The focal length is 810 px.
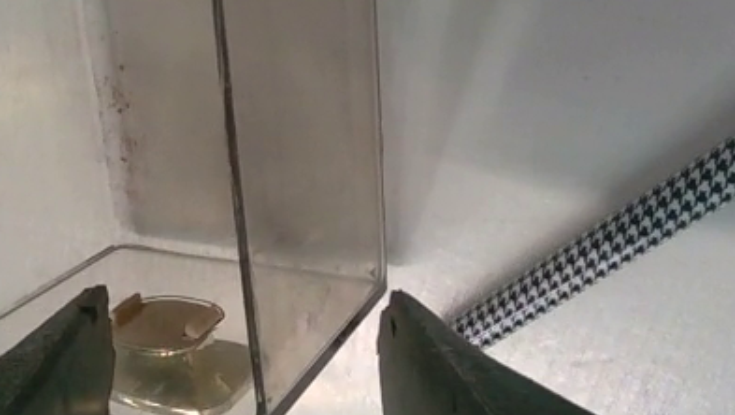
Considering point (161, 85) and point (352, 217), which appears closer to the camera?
point (352, 217)

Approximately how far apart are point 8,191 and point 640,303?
140mm

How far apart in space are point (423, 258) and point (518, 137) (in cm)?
3.5

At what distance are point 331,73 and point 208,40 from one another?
49 mm

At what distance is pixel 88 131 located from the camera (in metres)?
0.20

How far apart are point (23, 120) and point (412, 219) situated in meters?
0.09

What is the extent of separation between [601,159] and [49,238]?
0.13 meters

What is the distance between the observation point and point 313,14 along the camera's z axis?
141mm

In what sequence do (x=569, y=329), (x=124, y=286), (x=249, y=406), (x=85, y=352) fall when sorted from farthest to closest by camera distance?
(x=124, y=286) > (x=569, y=329) > (x=249, y=406) > (x=85, y=352)

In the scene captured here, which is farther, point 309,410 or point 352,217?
point 309,410

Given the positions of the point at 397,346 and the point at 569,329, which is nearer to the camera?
the point at 397,346

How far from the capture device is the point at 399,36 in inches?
6.67

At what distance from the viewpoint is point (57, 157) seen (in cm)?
19.3

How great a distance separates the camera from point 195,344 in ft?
0.56

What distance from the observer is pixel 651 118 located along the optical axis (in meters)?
0.16

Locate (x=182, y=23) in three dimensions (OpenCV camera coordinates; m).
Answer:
(-0.044, -0.044, 0.187)

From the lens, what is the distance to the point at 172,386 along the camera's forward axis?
0.522 feet

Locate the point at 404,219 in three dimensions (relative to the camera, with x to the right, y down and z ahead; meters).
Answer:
(0.008, 0.003, 0.182)

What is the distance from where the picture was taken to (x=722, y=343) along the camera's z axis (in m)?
0.17

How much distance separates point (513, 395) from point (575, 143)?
0.08 m

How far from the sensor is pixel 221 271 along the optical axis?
0.20 meters

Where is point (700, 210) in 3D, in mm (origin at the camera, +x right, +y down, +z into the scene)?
(60, 1, 158)

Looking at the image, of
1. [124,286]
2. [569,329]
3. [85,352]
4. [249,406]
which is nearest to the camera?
[85,352]
